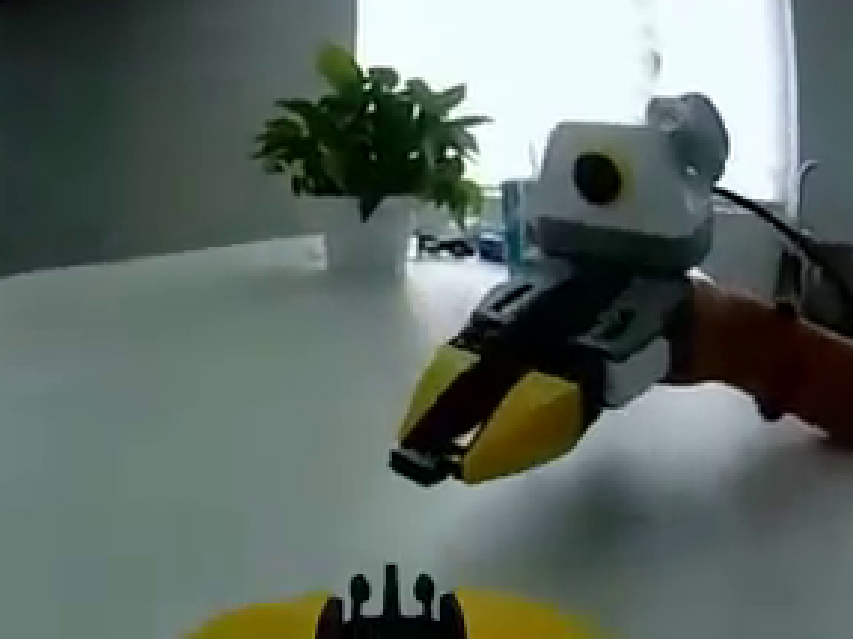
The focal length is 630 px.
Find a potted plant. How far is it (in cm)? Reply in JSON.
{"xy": [375, 150], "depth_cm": 90.6}
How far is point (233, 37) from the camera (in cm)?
259.0
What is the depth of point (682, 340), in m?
0.262
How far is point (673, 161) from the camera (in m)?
0.244
